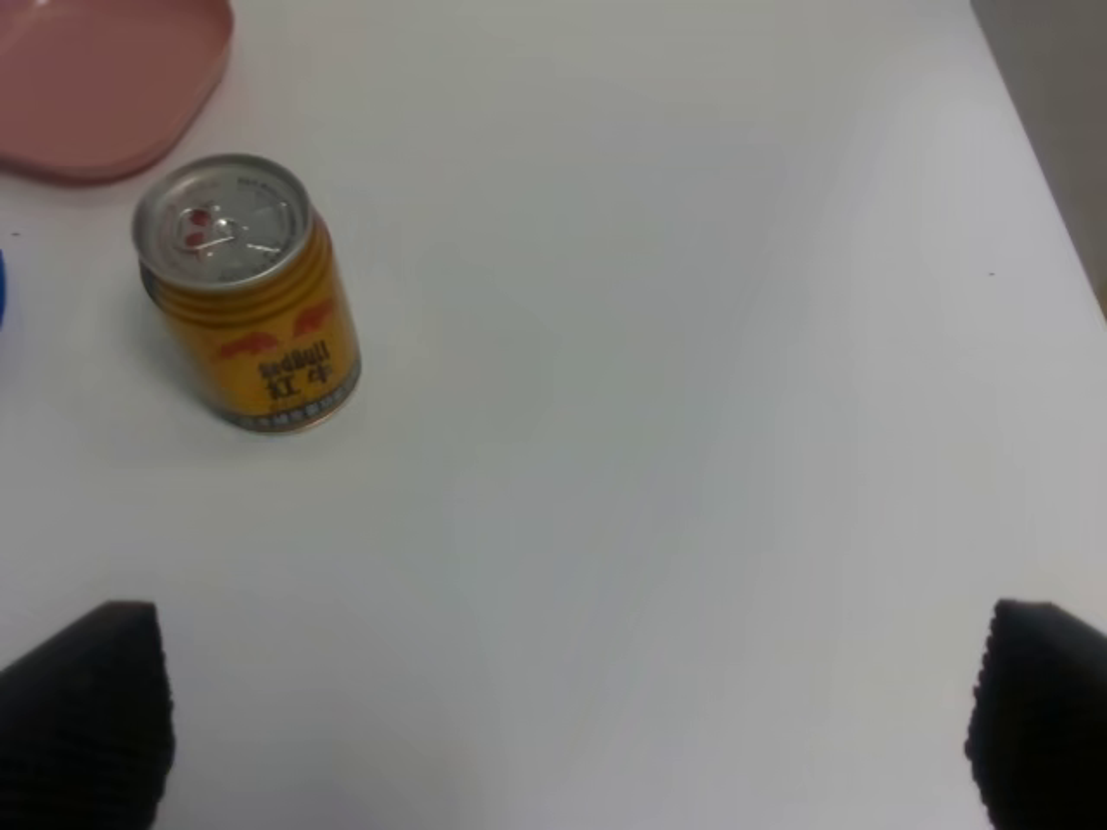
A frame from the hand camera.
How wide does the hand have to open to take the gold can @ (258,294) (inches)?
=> 2.4
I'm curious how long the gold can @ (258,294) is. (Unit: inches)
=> 4.2
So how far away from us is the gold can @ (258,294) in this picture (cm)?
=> 35.1
